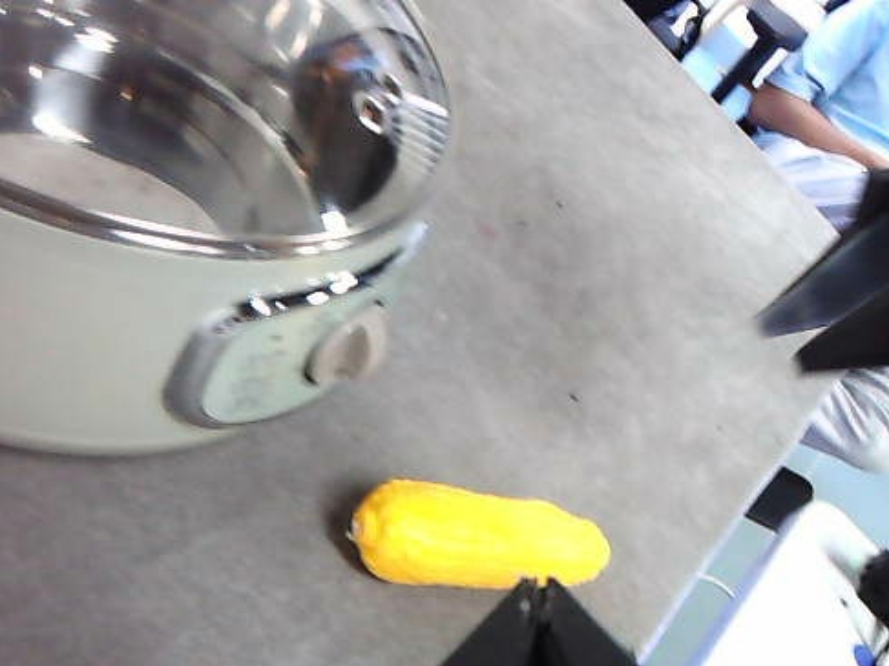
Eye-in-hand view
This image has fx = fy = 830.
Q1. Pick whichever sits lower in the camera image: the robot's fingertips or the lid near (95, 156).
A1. the robot's fingertips

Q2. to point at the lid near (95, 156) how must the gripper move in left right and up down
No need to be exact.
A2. left 0.21 m, up 0.06 m

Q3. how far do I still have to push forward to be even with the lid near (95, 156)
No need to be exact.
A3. about 0.31 m

